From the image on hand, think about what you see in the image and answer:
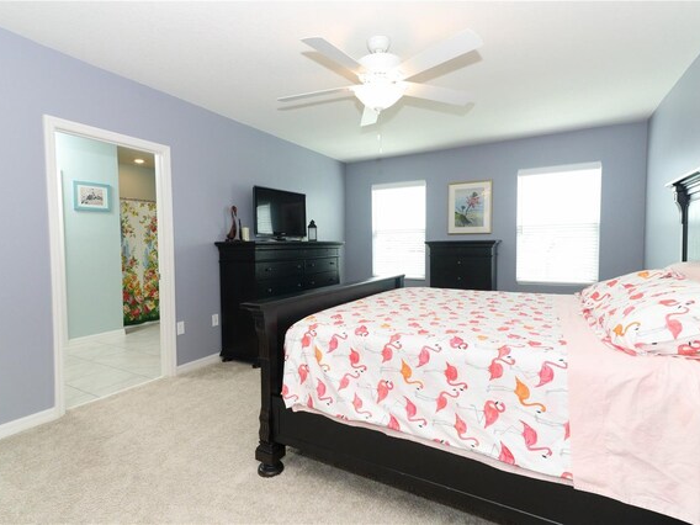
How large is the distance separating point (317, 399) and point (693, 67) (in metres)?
3.65

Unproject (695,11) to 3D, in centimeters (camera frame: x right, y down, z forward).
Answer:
(204, -149, 226)

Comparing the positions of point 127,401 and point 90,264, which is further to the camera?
point 90,264

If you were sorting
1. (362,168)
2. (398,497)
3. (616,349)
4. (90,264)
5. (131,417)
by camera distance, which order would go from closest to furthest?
(616,349), (398,497), (131,417), (90,264), (362,168)

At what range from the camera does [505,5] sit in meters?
2.18

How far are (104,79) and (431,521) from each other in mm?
3623

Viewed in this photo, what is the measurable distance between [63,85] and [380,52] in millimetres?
2264

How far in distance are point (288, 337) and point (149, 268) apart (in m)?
4.62

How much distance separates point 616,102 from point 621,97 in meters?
0.13

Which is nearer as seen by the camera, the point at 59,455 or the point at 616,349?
the point at 616,349

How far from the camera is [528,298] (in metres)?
2.70

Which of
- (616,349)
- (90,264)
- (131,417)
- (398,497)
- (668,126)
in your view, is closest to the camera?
(616,349)

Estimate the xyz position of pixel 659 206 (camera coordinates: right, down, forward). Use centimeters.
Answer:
(300, -54, 369)

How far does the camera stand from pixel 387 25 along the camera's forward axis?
2.32 metres

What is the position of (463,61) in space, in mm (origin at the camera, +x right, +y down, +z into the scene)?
(854, -1518, 2804)

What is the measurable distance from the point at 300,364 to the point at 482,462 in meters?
0.88

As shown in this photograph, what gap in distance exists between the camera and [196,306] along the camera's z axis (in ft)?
11.8

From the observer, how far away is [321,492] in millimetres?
1779

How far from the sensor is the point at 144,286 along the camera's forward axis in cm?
545

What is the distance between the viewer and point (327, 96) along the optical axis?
3.38 m

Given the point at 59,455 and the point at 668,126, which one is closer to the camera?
the point at 59,455

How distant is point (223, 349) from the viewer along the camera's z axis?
3823mm

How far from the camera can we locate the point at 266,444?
1.92 m
